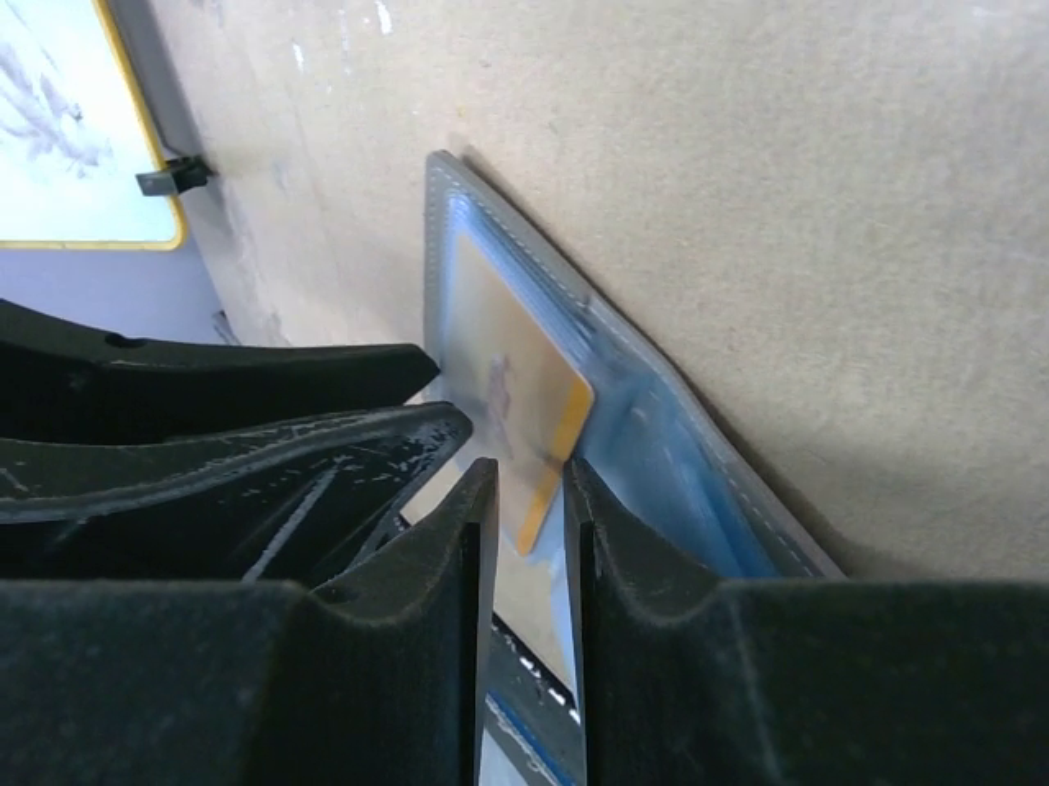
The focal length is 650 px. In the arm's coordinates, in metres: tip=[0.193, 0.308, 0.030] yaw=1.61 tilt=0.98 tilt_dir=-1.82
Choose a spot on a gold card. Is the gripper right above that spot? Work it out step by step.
Gold card: pixel (508, 377)
Spot straight below the gripper: (551, 459)
Offset right in the picture: about -0.015 m
Offset up in the picture: about 0.015 m
Picture right, in the arm's axes = (cos(yaw), sin(yaw)) = (cos(1.61), sin(1.61)) = (-0.039, 0.999)
Picture up, in the arm's axes = (-sin(yaw), cos(yaw)) = (-0.999, -0.039)
Move = offset right * picture right + offset up * picture up = -0.015 * (-0.039, 0.999) + 0.015 * (-0.999, -0.039) = (-0.014, -0.016) m
Target = tip + move = (0.193, 0.308) + (-0.014, -0.016) = (0.179, 0.292) m
Length of the move = sqrt((-0.014)^2 + (-0.016)^2) = 0.021 m
Lined up (within 0.02 m)? 0.021 >= 0.02, so no
